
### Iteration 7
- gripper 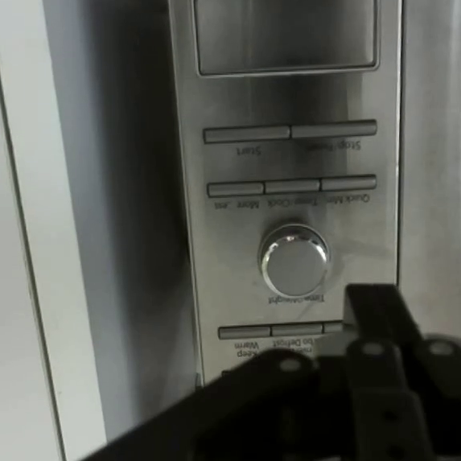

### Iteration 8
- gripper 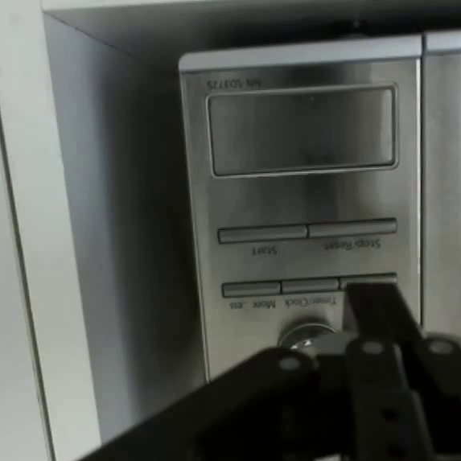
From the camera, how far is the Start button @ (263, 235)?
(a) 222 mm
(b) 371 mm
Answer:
(a) 222 mm
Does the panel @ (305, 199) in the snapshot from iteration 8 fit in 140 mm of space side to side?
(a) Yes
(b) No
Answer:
(a) Yes
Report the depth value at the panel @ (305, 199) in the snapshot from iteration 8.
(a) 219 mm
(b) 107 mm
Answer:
(a) 219 mm
